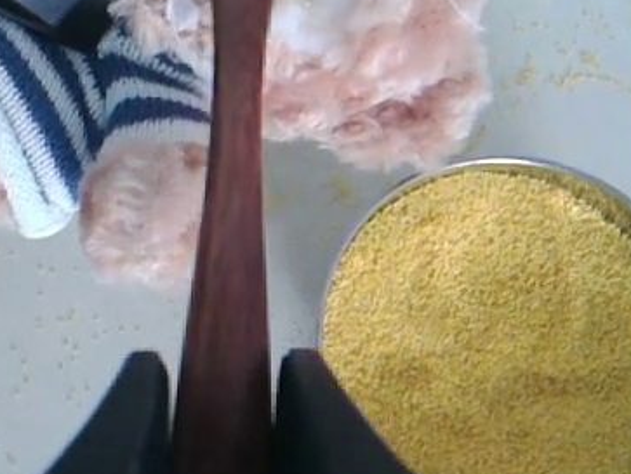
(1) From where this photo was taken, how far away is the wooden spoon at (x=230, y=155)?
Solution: 11 cm
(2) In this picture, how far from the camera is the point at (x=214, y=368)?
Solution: 10 cm
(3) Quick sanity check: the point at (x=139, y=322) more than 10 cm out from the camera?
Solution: Yes
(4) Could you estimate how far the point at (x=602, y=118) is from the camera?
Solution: 40 cm
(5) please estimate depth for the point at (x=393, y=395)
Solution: 32 cm
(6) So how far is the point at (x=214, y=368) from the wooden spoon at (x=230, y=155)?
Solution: 3 cm
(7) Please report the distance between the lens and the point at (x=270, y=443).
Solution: 11 cm
